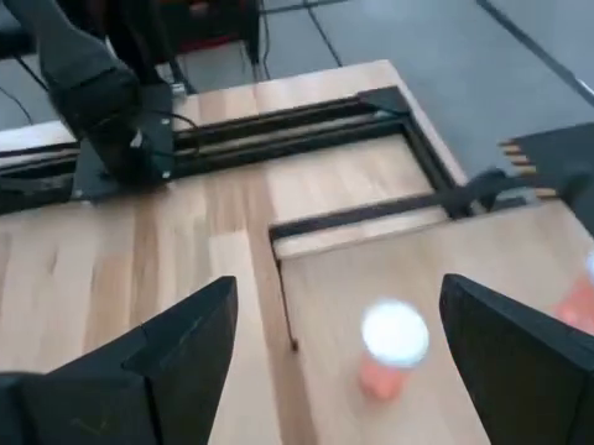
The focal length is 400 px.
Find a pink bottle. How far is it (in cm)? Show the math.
Location: (395, 334)
Opposite edges: (365, 348), (426, 352)
Apparent size = sqrt((426 - 365)^2 + (352 - 348)^2) = 61 px
Actual size ≈ 2.4 cm
Depth = focal length * actual size / apparent size = 400 * 2.4 / 61 = 15.7 cm
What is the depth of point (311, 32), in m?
2.470
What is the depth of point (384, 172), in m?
0.503
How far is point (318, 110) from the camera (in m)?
0.557
